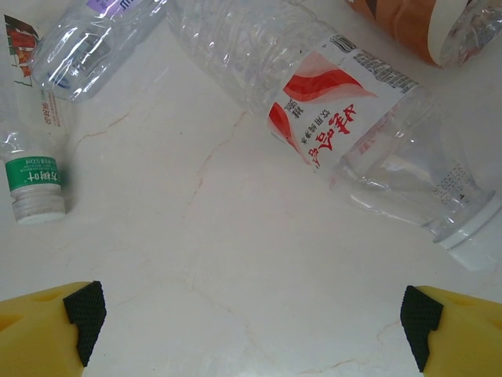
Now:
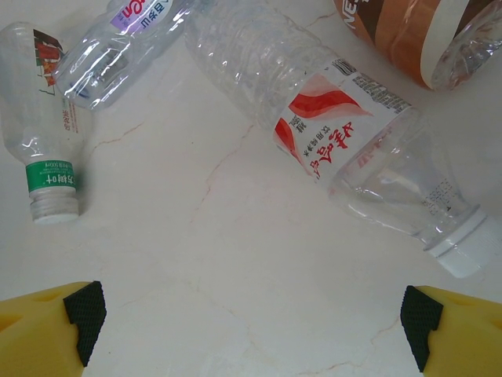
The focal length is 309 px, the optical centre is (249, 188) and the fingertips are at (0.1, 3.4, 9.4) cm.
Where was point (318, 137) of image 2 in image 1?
[316, 123]
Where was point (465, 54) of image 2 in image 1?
[476, 26]
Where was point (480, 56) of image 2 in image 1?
[492, 27]
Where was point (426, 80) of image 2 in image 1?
[434, 56]
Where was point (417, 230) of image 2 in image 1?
[426, 221]
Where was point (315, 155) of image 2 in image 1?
[314, 142]
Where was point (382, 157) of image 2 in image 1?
[386, 142]
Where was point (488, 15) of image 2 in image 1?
out of view
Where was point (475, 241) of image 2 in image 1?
[491, 232]
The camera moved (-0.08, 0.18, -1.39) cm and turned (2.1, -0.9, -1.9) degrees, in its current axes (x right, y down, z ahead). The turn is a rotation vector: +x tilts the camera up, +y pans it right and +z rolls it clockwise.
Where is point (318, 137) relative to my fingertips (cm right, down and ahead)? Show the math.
In image 1: (316, 123)
Lens distortion: small
Without the rotation = (316, 123) rotated by (-2.1, 0.9, 1.9) degrees = (323, 137)
Shift in x = 323 - 318 = 5 px, too small to triangulate
Depth: about 15.5 cm
Right of the camera = (x - centre x) * depth / focal length = (318 - 249) * 15.5 / 309 = 3.5 cm
Down from the camera = (y - centre y) * depth / focal length = (137 - 188) * 15.5 / 309 = -2.6 cm
From the fingertips = (right, down, depth) - fingertips = (3.5, -2.6, 15.5) - (0.1, 3.4, 9.4) = (3.4, -6.0, 6.1) cm
Between the fingers? no
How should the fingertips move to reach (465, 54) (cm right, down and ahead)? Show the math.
In image 1: (476, 26)
Lens distortion: small
Without the rotation = (476, 26) rotated by (-2.1, 0.9, 1.9) degrees = (484, 46)
Shift in x = 484 - 465 = 19 px
Pixels from centre = 484 - 249 = 235 px
Depth = (focal length * move right - pixels from centre * move ahead) / shift = (309 * (-0.08) - 235 * (-1.39)) / 19 = (-24.72 - (-326.65)) / 19 = 301.93 / 19 = 15.9 cm
Right of the camera: about 11.3 cm
Down from the camera: about -7.0 cm
From the fingertips = (right, down, depth) - fingertips = (11.3, -7.0, 15.9) - (0.1, 3.4, 9.4) = (11.2, -10.4, 6.5) cm
Between the fingers? no
